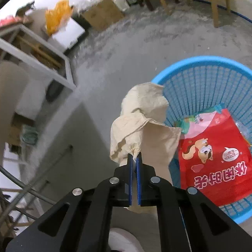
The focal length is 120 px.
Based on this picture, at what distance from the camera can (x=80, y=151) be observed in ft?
1.652

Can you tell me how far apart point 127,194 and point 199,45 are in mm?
563

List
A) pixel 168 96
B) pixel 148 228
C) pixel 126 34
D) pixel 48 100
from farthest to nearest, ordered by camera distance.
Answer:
pixel 48 100, pixel 126 34, pixel 148 228, pixel 168 96

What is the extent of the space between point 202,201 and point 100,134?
0.439m

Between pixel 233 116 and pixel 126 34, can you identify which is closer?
pixel 233 116

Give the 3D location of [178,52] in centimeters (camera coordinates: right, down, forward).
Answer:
(21.1, -30.5, 38.8)

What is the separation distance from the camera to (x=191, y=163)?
17.9 centimetres

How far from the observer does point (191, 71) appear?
0.510 ft

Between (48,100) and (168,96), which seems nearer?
(168,96)

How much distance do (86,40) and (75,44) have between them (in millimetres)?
156

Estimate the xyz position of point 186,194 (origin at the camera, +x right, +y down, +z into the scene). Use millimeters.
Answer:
(37, 43, 59)

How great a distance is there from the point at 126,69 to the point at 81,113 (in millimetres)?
303

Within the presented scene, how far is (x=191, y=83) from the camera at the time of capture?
0.174 meters

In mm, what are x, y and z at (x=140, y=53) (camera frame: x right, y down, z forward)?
(65, -340, 487)

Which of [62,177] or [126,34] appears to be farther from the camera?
[126,34]

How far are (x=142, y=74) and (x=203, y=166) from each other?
1.299 ft

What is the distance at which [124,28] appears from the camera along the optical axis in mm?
657

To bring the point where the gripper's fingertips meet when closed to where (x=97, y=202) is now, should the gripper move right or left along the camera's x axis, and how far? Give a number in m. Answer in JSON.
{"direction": "left", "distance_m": 0.025}

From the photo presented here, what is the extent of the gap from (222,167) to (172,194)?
6.37 inches

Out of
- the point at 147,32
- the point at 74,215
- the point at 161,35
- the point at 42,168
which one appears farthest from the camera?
the point at 42,168

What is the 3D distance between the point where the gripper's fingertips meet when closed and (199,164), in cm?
12.9

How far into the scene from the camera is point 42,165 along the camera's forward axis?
0.700 meters

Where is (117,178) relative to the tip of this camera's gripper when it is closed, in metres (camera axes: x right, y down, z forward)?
(-0.015, -0.002, -0.051)

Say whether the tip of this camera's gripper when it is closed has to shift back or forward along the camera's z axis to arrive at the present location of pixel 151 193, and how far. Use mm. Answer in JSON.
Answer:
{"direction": "back", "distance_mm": 63}

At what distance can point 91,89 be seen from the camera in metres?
0.584

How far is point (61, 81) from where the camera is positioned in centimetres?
60.8

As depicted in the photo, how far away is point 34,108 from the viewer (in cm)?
91.2
